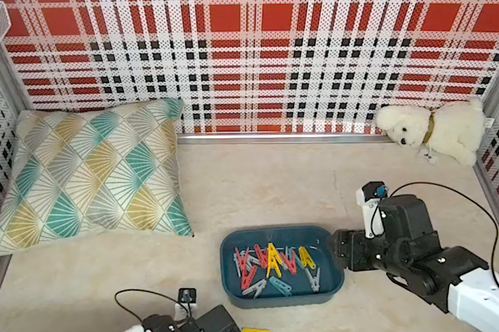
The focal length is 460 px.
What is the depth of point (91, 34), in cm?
104.1
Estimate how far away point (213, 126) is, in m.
1.284
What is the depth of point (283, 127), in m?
1.282
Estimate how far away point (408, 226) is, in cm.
64.1
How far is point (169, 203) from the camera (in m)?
0.948
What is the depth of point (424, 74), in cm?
114.6
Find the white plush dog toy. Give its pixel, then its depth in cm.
(454, 132), 116.0 cm
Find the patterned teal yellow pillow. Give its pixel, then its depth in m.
(114, 169), 0.952 m
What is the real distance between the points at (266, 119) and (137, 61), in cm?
38.1
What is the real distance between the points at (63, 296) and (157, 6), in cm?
65.0
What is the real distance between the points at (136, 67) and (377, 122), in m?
0.639
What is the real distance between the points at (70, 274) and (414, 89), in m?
0.952
